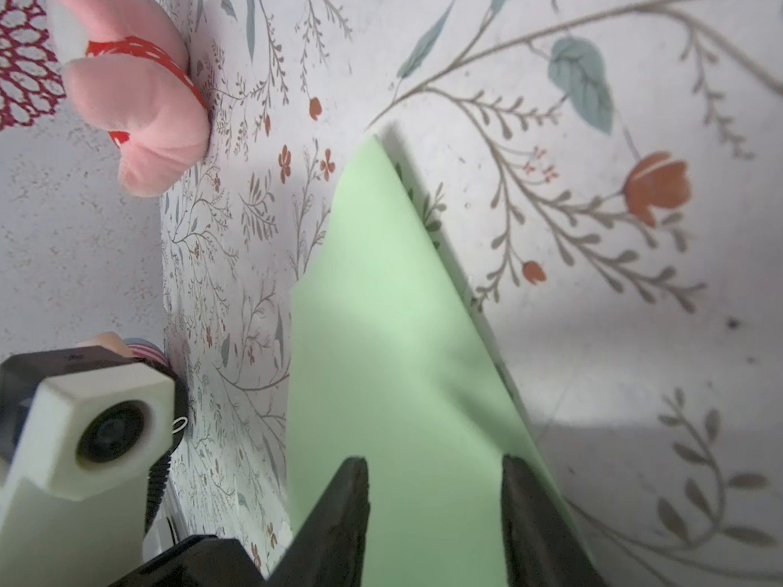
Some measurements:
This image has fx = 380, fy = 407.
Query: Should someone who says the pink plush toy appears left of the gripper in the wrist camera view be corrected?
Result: No
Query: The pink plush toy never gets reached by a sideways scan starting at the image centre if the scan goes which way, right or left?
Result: Right
